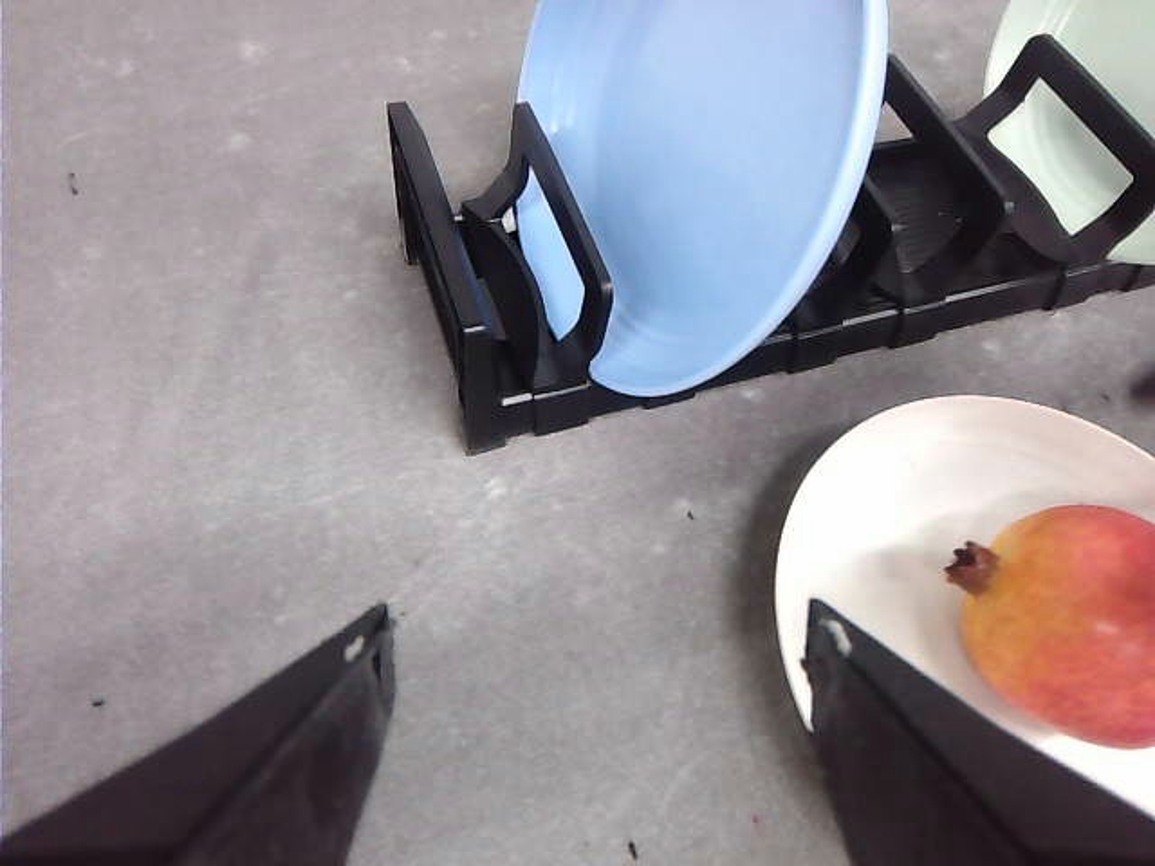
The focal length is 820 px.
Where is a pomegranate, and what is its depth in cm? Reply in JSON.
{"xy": [1071, 623], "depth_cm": 25.1}
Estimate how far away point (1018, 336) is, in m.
0.410
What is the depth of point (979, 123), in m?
0.447
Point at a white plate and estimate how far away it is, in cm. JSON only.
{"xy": [885, 506], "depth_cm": 33.4}
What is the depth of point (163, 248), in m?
0.377
